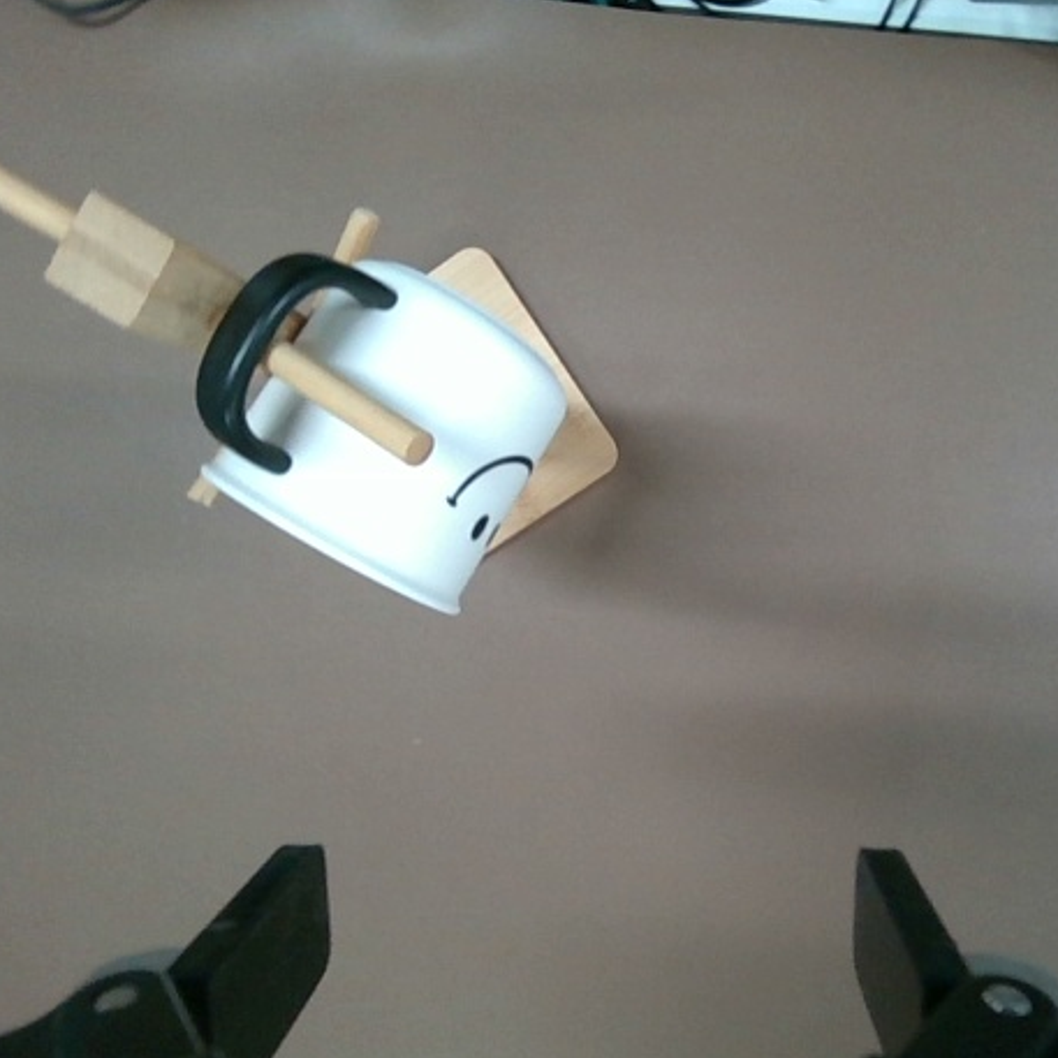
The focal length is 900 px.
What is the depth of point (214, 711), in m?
0.566
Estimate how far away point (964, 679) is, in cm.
55.1
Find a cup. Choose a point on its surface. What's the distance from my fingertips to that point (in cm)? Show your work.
Where the fingertips would meet: pixel (592, 897), depth ≈ 16.4 cm
Cup: pixel (417, 526), depth ≈ 27.4 cm
Ahead = object depth - fingertip depth = 27.4 - 16.4 = 11.0 cm
Right of the fingertips ≈ -6.0 cm
Down from the fingertips ≈ -7.2 cm
Total distance = sqrt(ahead^2 + right^2 + down^2) = sqrt(11.0^2 + (-6.0)^2 + (-7.2)^2) = 14.5 cm
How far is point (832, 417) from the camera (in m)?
0.550
